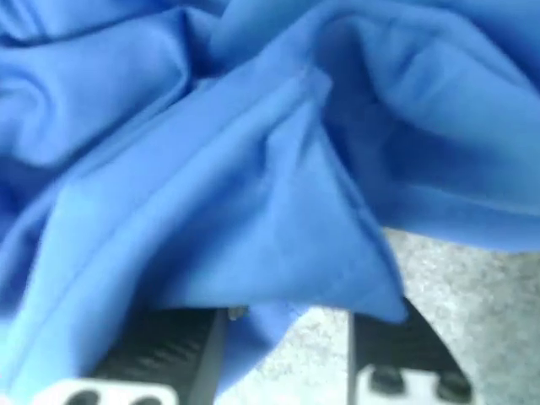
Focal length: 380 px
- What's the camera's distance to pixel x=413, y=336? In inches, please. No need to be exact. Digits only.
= 4
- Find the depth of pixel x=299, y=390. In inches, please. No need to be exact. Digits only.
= 6
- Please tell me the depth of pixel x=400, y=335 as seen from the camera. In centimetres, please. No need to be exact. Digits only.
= 9
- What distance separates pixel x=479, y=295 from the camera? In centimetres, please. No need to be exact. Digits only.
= 14
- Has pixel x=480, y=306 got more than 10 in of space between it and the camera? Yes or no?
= no
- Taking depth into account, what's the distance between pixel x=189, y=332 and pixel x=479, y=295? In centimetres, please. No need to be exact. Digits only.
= 10
